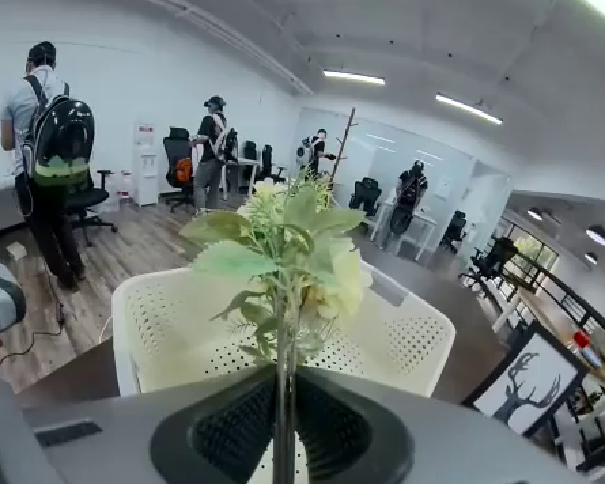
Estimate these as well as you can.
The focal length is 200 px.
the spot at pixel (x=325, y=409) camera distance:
71 millimeters
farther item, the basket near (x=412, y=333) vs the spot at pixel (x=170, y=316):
the basket near (x=412, y=333)
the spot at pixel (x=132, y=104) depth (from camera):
2043 millimeters
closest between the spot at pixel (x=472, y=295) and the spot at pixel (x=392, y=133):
the spot at pixel (x=472, y=295)
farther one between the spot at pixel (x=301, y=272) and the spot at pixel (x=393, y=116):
the spot at pixel (x=393, y=116)
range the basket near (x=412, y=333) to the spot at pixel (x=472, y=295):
753 millimeters
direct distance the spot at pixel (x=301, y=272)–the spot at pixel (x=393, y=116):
5301 millimeters
